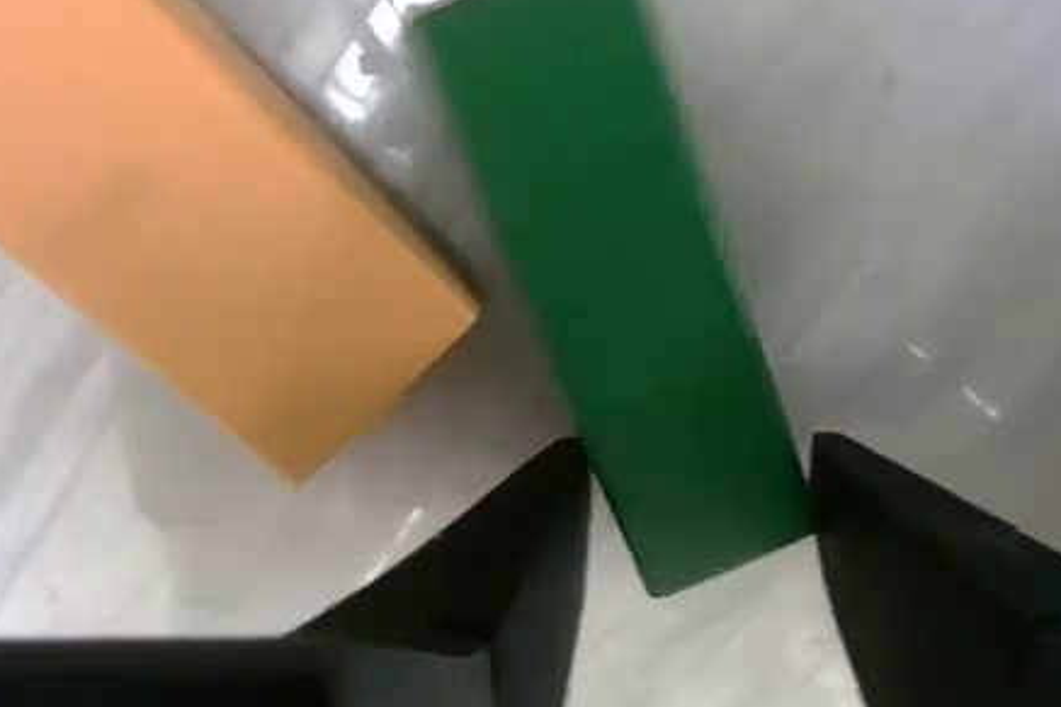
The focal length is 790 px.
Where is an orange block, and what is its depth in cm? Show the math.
Position in the image: (139, 212)
Endpoints: (37, 278), (249, 58)
Size in pixels = √((249 - 37)² + (278 - 58)²) = 306 px
True size ≈ 3.0 cm
Distance from the camera = focal length × true size / size in pixels = 790 × 3.0 / 306 = 7.7 cm
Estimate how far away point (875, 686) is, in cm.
8.7
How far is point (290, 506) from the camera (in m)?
0.098
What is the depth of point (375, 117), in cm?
8.8
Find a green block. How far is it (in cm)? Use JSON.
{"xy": [610, 253], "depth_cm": 8.9}
